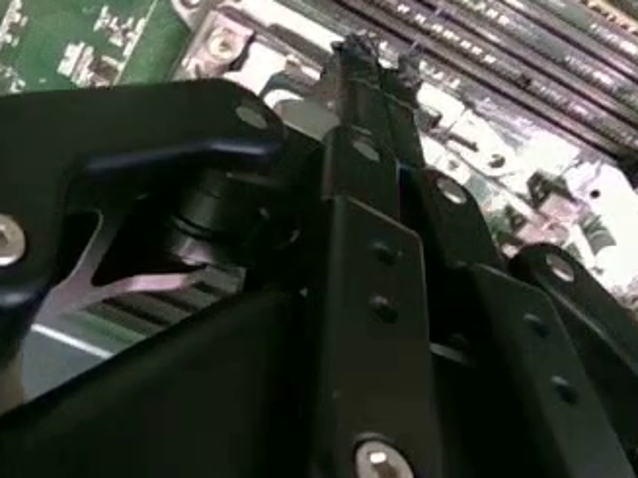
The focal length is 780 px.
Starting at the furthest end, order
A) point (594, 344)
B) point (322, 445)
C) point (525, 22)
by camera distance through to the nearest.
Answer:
point (525, 22) > point (594, 344) > point (322, 445)

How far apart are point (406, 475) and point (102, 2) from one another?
0.156 m

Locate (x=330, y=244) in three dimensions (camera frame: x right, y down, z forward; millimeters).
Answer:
(1, 1, 90)

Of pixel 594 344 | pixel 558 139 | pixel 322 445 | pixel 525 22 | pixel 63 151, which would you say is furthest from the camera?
pixel 558 139

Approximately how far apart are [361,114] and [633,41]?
94mm

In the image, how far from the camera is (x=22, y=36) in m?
0.193

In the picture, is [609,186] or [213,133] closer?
[213,133]

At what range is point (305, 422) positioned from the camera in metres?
0.069

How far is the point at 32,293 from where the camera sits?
71 millimetres

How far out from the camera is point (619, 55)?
19.1 cm

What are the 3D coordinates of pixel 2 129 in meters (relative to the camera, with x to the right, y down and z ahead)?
(-0.035, -0.012, 0.084)

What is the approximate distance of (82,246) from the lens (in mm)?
94

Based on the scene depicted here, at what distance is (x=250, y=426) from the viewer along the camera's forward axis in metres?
0.072

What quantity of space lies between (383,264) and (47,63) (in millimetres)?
141

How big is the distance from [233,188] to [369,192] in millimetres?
19

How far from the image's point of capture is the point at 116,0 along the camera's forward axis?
18.7 cm

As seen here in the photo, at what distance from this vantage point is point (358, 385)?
72 mm

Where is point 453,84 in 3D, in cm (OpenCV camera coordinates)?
(3.5, -4.0, 20.0)

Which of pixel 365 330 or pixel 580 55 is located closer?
pixel 365 330

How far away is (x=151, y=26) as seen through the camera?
0.191 metres

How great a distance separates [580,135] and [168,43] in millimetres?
112

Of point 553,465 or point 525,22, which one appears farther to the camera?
point 525,22

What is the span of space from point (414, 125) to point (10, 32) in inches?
4.50
